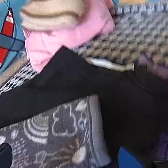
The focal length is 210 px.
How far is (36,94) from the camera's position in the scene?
0.28m

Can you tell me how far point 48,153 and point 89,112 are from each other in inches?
2.16

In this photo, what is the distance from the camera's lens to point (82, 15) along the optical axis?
0.45m

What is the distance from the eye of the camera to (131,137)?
18.3 cm

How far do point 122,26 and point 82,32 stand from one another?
0.09 m

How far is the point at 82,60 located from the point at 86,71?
0.98 inches

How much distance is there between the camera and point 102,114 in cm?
21.2

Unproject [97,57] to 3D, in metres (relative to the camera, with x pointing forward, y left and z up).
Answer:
(0.401, -0.025, 0.050)

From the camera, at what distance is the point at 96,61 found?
0.30 m

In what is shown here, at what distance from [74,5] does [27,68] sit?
0.632ft

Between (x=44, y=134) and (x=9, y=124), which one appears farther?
(x=9, y=124)

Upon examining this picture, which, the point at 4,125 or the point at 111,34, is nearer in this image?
the point at 4,125

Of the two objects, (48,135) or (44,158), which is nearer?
(44,158)

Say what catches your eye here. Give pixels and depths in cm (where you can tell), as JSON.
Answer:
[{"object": "dark navy garment", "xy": [90, 91]}, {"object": "pink garment", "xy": [77, 28], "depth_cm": 44.5}, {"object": "grey sleeve", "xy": [51, 143], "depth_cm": 20.1}]

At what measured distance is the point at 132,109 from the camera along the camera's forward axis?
0.664 feet

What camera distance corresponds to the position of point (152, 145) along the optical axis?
0.578ft

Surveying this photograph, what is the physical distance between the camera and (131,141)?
0.18 metres

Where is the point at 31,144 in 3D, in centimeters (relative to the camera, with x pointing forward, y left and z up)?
(21.0, 5.4, -6.3)
